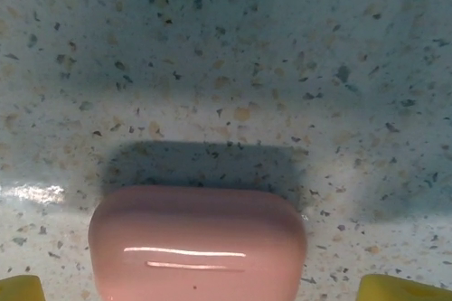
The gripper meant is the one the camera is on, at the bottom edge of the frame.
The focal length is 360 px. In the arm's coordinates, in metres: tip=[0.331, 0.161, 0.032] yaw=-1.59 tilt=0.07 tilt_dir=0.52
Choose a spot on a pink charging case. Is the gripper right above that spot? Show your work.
Pink charging case: at (199, 257)
Spot straight below the gripper: (199, 289)
Error right in the picture ≈ 0.000 m
Error up in the picture ≈ 0.012 m
Picture right, in the arm's axes = (cos(yaw), sin(yaw)) = (cos(-1.59), sin(-1.59)) = (-0.019, -1.000)
Picture up, in the arm's axes = (-sin(yaw), cos(yaw)) = (1.000, -0.019)
Move = error right · picture right + error up · picture up = 0.000 · (-0.019, -1.000) + 0.012 · (1.000, -0.019) = (0.012, 0.000) m
New position = tip + move = (0.331, 0.161) + (0.012, 0.000) = (0.343, 0.161) m
Distance to move = √(0.012² + 0.000²) = 0.012 m
Lined up (within 0.02 m)? 0.012 < 0.02, so yes
